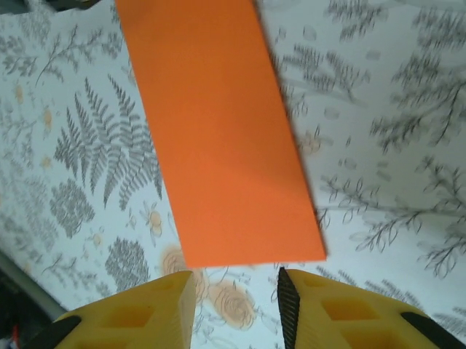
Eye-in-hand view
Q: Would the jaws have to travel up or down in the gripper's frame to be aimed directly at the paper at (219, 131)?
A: Move up.
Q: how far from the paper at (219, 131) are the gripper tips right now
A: Estimated at 9cm.
